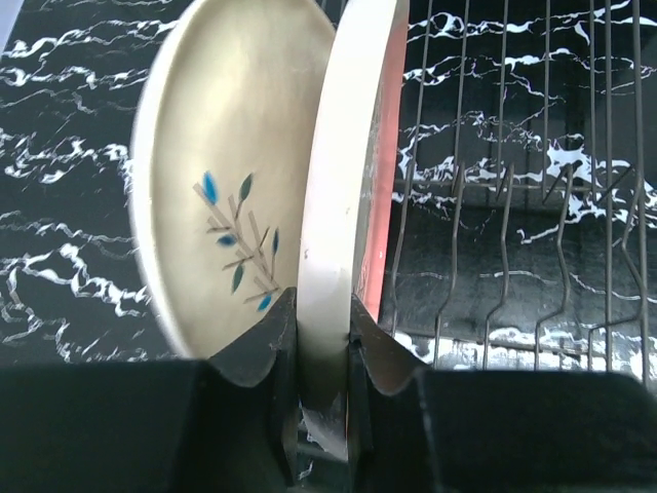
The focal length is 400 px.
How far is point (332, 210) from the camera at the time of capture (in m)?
0.10

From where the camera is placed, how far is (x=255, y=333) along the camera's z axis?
0.328 feet

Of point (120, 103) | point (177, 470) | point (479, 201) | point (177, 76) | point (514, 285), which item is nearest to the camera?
point (177, 470)

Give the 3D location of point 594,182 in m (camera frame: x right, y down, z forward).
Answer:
(0.194, -0.050, 0.289)

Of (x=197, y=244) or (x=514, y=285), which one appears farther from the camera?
(x=514, y=285)

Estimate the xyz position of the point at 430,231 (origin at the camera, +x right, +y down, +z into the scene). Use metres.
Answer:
(0.077, -0.014, 0.307)

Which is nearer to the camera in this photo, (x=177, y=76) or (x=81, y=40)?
(x=177, y=76)

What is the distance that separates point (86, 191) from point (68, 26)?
22.5 cm

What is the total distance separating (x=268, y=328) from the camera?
10.4cm

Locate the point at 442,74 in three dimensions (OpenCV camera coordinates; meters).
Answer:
(0.097, -0.150, 0.340)

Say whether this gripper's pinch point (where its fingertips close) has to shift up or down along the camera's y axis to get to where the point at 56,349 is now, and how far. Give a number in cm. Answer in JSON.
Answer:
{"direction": "down", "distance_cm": 6.9}

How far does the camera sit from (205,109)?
0.465 feet

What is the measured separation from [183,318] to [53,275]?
312 mm

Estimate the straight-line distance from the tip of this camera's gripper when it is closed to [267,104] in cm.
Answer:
8.9

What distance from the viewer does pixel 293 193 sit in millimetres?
204

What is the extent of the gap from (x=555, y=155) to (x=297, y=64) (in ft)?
0.72

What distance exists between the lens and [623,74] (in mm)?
307

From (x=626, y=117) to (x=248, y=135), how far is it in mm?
294

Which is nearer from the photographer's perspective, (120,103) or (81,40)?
(120,103)

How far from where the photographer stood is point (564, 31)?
32.6cm

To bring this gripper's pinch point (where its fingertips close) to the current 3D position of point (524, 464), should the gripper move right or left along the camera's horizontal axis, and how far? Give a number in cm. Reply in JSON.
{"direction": "right", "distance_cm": 1.6}

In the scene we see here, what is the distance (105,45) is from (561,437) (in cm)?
54.5

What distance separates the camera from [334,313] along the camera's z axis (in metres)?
0.10

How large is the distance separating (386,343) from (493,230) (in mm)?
233

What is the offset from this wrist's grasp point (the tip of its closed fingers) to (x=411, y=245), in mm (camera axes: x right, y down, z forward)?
(64, -23, 158)

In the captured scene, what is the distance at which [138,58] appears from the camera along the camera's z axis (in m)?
0.42

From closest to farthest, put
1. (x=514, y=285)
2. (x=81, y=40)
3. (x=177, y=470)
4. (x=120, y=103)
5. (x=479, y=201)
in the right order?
1. (x=177, y=470)
2. (x=514, y=285)
3. (x=479, y=201)
4. (x=120, y=103)
5. (x=81, y=40)
